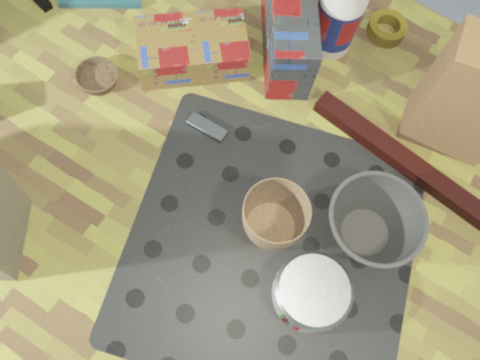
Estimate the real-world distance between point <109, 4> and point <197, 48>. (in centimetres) 15.8 centimeters.
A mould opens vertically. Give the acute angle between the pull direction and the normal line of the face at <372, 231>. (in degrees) 0°.
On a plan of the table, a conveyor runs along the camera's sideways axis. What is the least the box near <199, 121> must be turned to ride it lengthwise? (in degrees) 31°.
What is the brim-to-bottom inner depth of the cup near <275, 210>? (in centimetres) 5.7 centimeters.
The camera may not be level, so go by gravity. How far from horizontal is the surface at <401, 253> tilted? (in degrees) 68°.
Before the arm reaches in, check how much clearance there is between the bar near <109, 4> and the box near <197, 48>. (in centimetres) 5.0 centimeters.
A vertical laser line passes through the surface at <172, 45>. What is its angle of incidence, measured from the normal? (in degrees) 0°.
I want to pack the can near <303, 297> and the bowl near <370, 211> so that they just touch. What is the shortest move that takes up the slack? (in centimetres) 1.2 centimeters.
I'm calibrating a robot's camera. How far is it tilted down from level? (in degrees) 68°.
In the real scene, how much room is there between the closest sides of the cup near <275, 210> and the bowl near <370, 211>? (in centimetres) 2.0 centimeters.
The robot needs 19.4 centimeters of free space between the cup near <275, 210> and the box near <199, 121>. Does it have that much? Nope.
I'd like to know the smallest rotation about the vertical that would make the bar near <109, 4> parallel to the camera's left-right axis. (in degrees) 3°.
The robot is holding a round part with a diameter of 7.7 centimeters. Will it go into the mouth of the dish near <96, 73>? Nope.
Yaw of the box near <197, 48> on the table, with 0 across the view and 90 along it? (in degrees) 9°.
